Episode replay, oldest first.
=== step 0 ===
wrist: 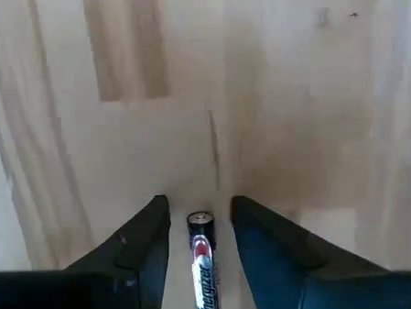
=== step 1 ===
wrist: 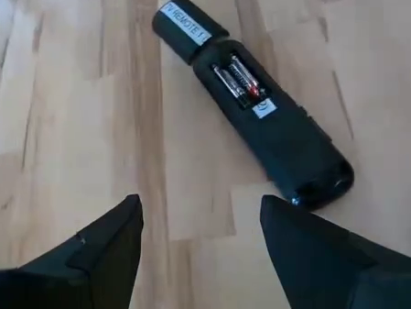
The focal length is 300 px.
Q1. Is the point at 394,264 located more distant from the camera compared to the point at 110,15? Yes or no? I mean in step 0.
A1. yes

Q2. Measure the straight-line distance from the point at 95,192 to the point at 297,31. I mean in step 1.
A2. 20 cm

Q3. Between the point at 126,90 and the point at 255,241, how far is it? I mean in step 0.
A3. 6 cm

